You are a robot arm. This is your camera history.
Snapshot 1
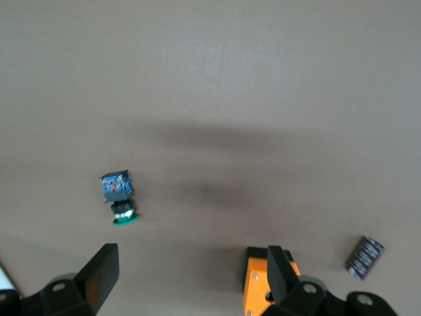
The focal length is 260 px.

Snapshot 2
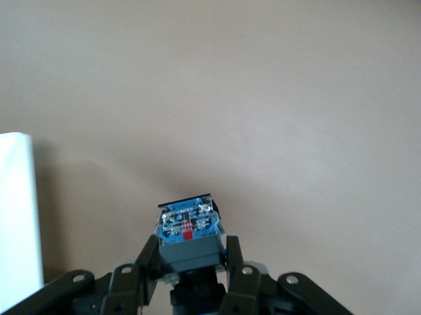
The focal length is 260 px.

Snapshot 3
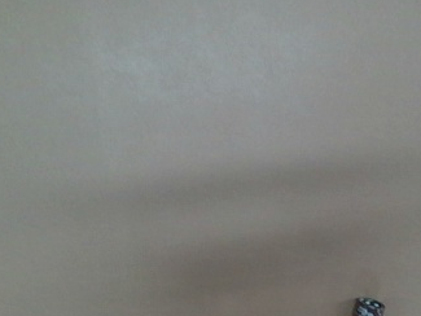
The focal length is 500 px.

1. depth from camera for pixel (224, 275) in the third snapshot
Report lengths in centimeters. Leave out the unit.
54.1
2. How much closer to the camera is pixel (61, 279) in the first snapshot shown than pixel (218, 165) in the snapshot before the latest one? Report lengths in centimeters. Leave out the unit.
25.4
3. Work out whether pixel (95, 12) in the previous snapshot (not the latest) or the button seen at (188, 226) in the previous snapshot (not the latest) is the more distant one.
pixel (95, 12) in the previous snapshot (not the latest)
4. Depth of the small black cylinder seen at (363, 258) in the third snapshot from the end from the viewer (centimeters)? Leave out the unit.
38.8
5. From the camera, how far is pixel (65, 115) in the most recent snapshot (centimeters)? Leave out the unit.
52.9
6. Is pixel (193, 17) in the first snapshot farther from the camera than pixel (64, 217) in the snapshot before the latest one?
no
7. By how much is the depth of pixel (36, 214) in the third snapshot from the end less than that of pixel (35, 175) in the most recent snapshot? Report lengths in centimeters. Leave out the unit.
11.9
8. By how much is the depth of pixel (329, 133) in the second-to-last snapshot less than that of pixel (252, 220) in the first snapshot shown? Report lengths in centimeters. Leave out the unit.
5.5
